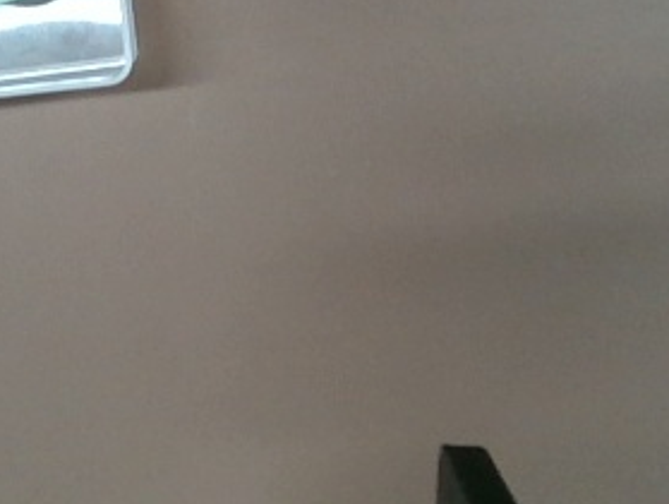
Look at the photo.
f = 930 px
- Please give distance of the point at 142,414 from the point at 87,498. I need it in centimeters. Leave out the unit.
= 7.9
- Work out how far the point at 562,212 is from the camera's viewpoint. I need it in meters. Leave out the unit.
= 0.683
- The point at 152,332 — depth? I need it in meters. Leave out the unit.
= 0.680
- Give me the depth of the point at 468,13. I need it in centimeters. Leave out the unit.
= 64.8
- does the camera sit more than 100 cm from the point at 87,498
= no
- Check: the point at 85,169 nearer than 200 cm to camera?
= yes
